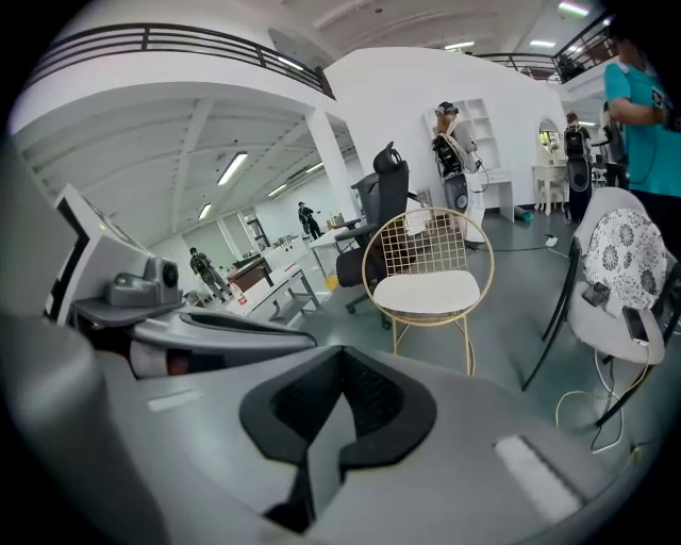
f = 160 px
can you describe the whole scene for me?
it's a fisheye view of a big, bright indoor space with white walls, a grey floor and a railed upper level. several chairs stand in the middle and on the right, and a few people are around the room, some of them wearing dark gear on their backs. a grey gripper with black jaws fills the bottom of the view.
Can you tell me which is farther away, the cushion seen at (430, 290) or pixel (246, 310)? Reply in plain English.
Between the cushion seen at (430, 290) and pixel (246, 310), the object deeper in the scene is pixel (246, 310).
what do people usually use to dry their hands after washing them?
a towel
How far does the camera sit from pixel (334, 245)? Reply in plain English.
Pixel (334, 245) is at a depth of 194.5 centimeters.
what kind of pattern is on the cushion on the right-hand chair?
it has dark, round flower-like designs on a white background.
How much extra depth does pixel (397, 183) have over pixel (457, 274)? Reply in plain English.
Pixel (397, 183) sits deeper in the scene than pixel (457, 274), by 27.3 centimeters.
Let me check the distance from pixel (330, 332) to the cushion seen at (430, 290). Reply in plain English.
Pixel (330, 332) and the cushion seen at (430, 290) are 91.5 centimeters apart.
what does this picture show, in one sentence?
a wide-angle view from a gripper looking out over a large white room with assorted chairs, tables and a few people standing around.
